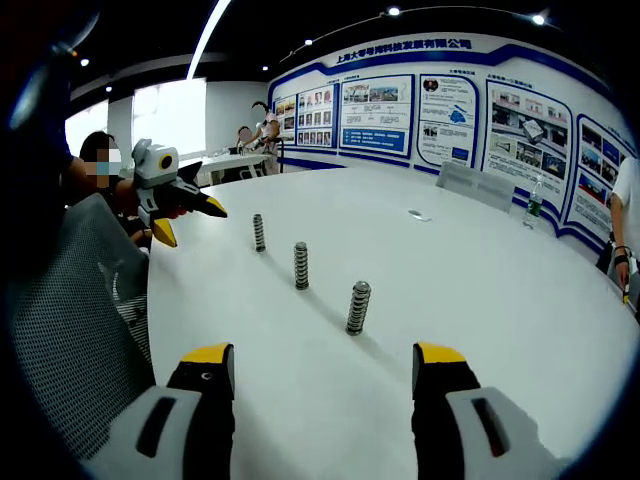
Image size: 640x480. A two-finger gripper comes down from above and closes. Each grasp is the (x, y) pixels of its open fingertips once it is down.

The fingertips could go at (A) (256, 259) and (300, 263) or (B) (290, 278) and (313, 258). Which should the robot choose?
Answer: B

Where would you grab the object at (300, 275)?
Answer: [[280, 267], [321, 267]]

